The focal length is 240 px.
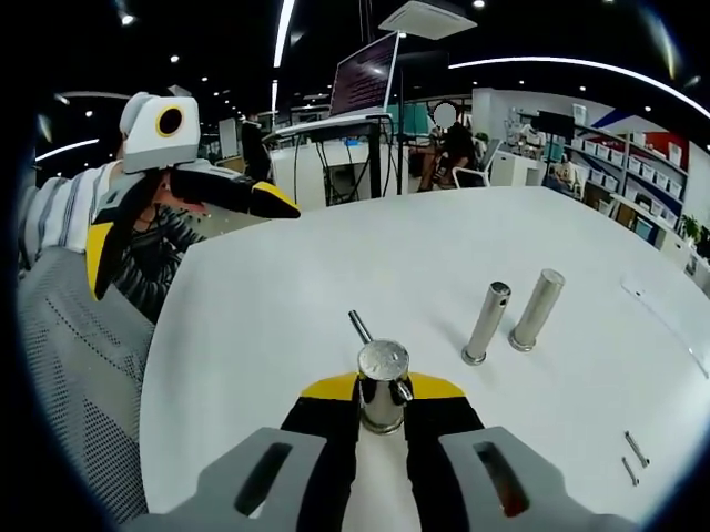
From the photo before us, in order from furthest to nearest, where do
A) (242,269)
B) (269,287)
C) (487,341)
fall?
1. (242,269)
2. (269,287)
3. (487,341)

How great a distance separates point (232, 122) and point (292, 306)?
5.954m

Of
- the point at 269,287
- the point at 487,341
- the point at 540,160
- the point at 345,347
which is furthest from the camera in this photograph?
the point at 540,160

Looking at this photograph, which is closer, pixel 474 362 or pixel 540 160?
pixel 474 362

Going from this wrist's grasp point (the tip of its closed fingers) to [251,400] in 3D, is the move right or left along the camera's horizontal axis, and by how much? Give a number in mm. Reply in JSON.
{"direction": "left", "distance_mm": 81}

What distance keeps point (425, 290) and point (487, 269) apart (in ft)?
0.279

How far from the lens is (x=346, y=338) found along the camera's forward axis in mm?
168

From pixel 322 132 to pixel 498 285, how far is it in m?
0.479

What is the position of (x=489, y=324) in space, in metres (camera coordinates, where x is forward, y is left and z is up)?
(0.122, -0.070, -0.031)

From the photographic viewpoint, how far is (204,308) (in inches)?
7.62

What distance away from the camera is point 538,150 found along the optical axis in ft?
9.751

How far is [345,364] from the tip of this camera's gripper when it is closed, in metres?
0.032

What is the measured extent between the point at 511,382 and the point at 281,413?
151 millimetres

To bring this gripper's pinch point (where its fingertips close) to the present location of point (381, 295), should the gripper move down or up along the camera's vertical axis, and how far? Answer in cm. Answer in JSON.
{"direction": "up", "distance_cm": 4.0}

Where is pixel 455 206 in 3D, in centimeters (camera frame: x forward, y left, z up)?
(41.6, -16.3, 12.2)

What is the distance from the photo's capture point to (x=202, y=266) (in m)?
0.263

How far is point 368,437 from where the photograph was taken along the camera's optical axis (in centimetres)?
10.6

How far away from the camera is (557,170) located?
2.670m

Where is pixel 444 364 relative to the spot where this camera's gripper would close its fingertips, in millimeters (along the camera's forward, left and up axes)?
(21, -47, -2)

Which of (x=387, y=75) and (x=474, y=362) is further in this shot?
(x=387, y=75)

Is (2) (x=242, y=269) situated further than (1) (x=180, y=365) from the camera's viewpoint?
Yes

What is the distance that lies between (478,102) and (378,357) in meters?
6.605

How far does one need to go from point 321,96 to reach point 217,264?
570.7 cm

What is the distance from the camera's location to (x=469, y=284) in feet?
0.717

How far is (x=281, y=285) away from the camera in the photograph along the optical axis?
0.738ft

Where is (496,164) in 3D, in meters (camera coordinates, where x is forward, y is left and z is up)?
(2.761, -1.806, 1.518)

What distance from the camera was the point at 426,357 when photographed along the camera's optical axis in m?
0.151
